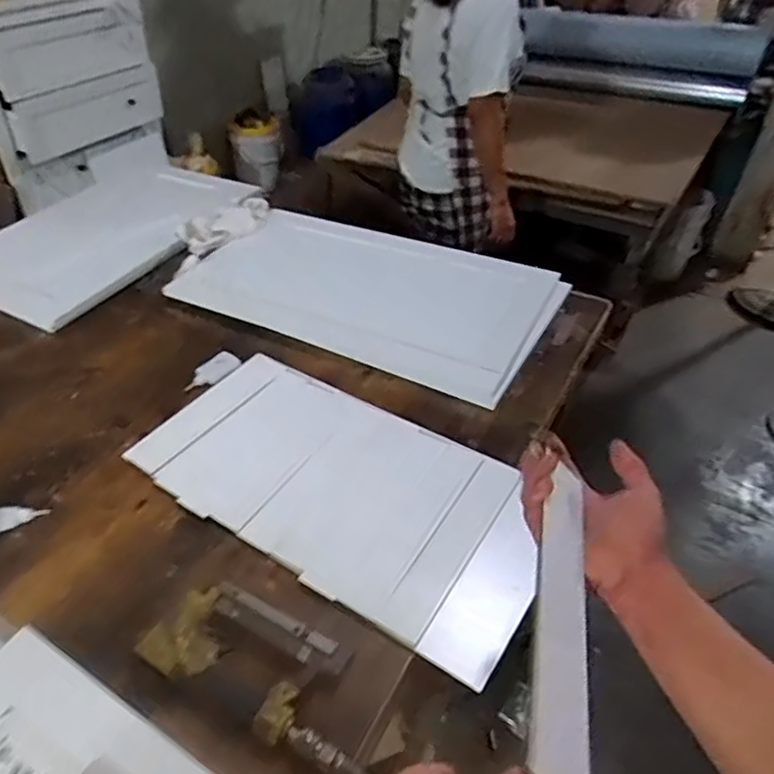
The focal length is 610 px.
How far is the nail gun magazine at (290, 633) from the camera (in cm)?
65.2
